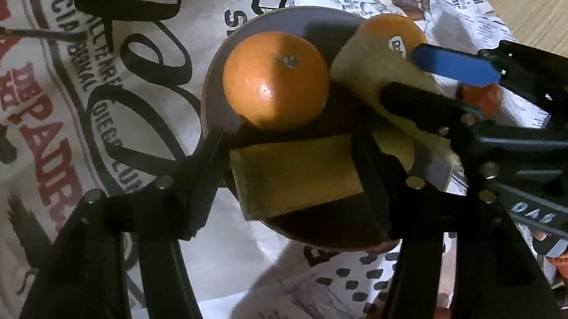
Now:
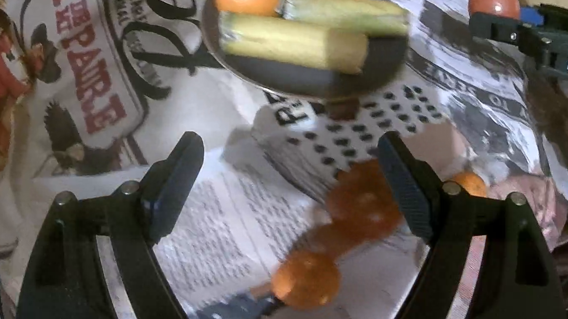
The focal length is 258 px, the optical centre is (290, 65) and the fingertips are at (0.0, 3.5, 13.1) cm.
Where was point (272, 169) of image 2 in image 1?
[302, 312]
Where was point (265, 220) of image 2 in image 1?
out of view
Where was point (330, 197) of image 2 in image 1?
out of view
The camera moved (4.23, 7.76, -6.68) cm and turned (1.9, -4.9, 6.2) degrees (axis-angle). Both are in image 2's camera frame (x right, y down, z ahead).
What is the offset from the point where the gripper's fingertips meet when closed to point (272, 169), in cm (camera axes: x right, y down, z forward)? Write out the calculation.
In image 1: (302, 312)
Lens distortion: too large to triangulate
Estimated depth ≈ 15.8 cm
Right of the camera ≈ -1.2 cm
Down from the camera ≈ 6.8 cm
Offset = (right, down, depth) - fingertips = (-1.2, 6.8, 15.8) - (0.0, 3.5, 13.1) = (-1.2, 3.3, 2.7) cm
Would closing now pinch that exact spot? no
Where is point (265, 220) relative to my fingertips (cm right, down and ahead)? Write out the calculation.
In image 1: out of view, so can't triangulate
Estimated depth ≈ 13.4 cm
Right of the camera ≈ -1.5 cm
Down from the camera ≈ 9.2 cm
Offset = (right, down, depth) - fingertips = (-1.5, 9.2, 13.4) - (0.0, 3.5, 13.1) = (-1.5, 5.7, 0.3) cm
Would closing now pinch that exact spot? no
